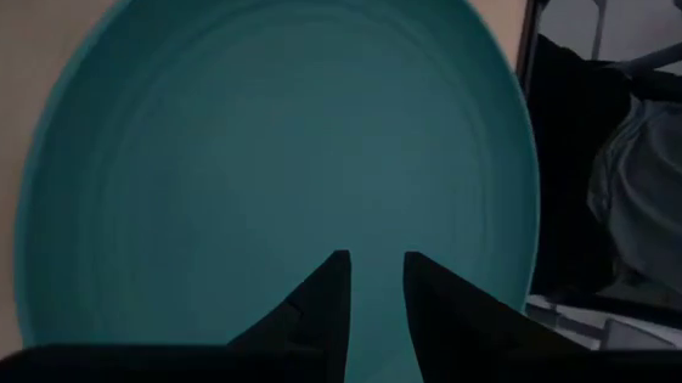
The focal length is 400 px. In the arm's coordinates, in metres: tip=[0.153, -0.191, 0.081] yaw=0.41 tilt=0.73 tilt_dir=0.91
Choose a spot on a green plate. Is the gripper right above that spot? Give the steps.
Green plate: pixel (285, 122)
Going straight down, the gripper lands at: (258, 244)
Gap right in the image ~ 0.013 m
Gap up in the image ~ 0.054 m
Image right, in the arm's axes = (cos(yaw), sin(yaw)) = (cos(0.41), sin(0.41)) = (0.917, 0.399)
Image up, in the arm's axes = (-sin(yaw), cos(yaw)) = (-0.399, 0.917)
Move = gap right * image right + gap up * image up = 0.013 * (0.917, 0.399) + 0.054 * (-0.399, 0.917) = (-0.010, 0.055) m
New position = tip + move = (0.153, -0.191) + (-0.010, 0.055) = (0.143, -0.136) m
Distance to move = sqrt((-0.010)**2 + 0.055**2) = 0.056 m
Lined up (within 0.02 m)? 0.056 >= 0.02, so no
